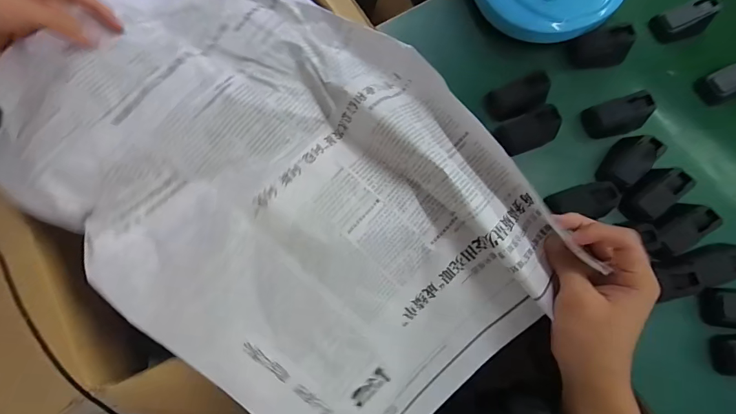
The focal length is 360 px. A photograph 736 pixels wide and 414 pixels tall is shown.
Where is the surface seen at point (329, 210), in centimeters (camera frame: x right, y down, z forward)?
(-3.7, 0.3, 33.8)

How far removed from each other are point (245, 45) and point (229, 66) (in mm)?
31

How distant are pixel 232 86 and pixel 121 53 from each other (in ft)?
0.361

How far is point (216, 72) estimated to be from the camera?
344mm

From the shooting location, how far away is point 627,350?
292 mm

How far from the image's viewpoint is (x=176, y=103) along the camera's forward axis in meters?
0.326

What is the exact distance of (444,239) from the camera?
1.173ft

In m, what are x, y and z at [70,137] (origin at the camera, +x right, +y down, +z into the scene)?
(-0.267, -0.062, 0.314)

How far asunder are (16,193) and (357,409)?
362mm

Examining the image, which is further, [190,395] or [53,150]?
[190,395]

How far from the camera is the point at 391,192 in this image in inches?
14.11

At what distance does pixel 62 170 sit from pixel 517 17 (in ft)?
1.821

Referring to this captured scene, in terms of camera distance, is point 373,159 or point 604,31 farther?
point 604,31

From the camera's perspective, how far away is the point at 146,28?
0.356 metres

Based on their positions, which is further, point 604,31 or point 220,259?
point 604,31

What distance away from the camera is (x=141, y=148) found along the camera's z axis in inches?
12.27

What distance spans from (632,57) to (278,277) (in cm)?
59.1

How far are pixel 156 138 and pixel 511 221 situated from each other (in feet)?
1.080

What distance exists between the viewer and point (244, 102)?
1.124ft

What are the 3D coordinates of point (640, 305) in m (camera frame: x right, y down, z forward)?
(0.213, 0.078, 0.295)

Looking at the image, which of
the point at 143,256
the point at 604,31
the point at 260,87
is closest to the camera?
the point at 143,256

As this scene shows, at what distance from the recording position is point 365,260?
0.341 metres

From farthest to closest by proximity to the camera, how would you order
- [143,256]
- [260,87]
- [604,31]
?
[604,31]
[260,87]
[143,256]
